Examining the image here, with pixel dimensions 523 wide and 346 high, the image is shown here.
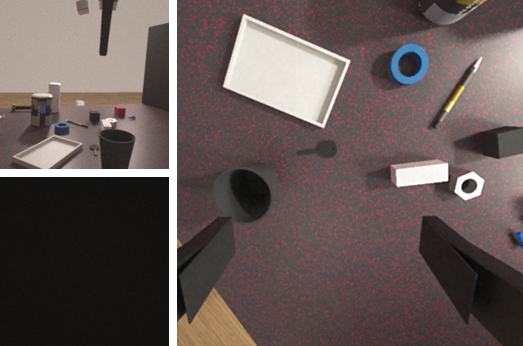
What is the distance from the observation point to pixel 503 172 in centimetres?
39.7

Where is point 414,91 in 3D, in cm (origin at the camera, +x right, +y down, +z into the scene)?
(9.1, -11.9, 35.3)

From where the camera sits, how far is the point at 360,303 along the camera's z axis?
1.422ft

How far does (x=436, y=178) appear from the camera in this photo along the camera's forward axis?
13.99 inches

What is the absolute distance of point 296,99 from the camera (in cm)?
33.5

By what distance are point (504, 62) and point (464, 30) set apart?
2.88 inches

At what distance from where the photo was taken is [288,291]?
16.30 inches

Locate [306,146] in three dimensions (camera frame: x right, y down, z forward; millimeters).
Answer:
(-69, -40, 356)

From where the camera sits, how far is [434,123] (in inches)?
14.28

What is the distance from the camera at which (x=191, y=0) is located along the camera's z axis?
0.294 meters

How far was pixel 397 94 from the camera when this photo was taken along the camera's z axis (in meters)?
0.352

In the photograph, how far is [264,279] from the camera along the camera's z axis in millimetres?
404

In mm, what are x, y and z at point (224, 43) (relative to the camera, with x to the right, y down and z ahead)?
(-177, -182, 310)

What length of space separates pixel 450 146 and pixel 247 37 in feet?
1.105
